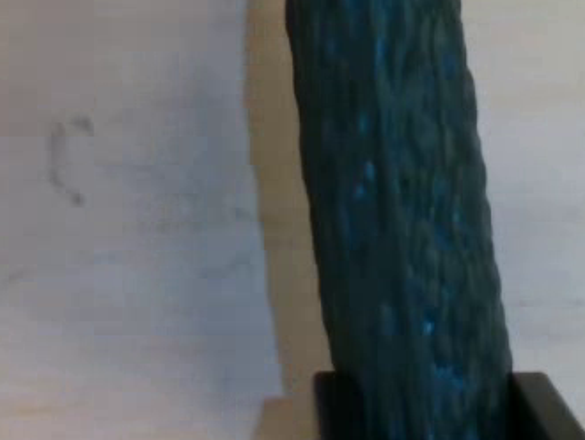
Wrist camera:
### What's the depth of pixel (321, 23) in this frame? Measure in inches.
About 6.9 in

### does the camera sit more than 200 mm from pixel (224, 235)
Yes

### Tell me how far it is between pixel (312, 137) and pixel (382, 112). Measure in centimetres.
About 1.3 cm

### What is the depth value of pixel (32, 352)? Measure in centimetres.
About 25.1 cm

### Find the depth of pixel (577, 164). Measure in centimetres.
About 26.5 cm

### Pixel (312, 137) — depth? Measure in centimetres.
About 17.8 cm

